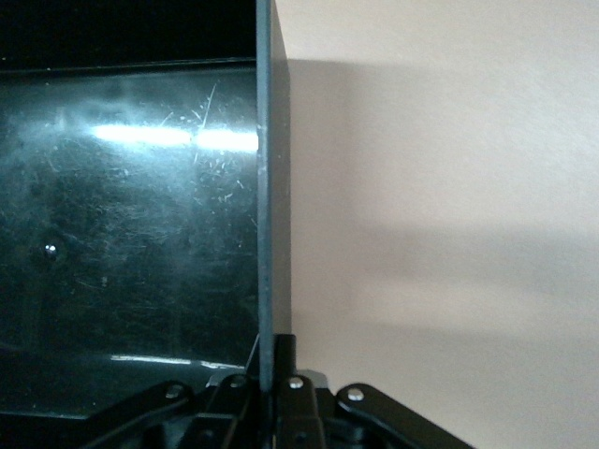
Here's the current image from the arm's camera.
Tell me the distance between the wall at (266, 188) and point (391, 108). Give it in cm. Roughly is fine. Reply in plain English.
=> Taking depth into account, the wall at (266, 188) and point (391, 108) are 11cm apart.
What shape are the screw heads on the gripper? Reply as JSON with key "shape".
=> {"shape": "round"}
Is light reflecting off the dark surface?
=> Yes, bright streaks of light are reflected on it.
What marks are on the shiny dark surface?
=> Fine scratches and scuffs
